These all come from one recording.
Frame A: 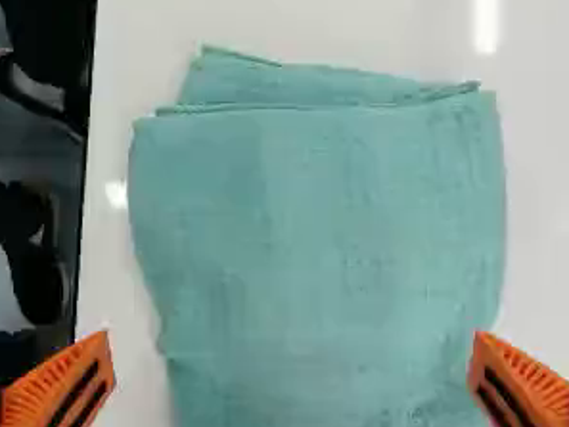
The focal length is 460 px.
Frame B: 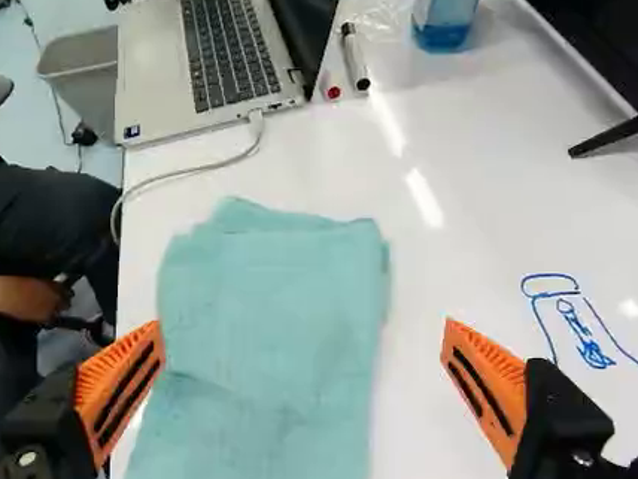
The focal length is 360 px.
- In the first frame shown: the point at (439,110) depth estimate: 239 millimetres.
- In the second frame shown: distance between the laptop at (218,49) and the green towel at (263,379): 421 millimetres.
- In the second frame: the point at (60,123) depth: 1640 millimetres.
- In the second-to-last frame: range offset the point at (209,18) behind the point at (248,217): 34 millimetres.
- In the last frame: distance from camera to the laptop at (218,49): 467 millimetres.
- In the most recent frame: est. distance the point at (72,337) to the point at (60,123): 1126 millimetres.
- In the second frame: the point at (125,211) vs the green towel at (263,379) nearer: The green towel at (263,379).
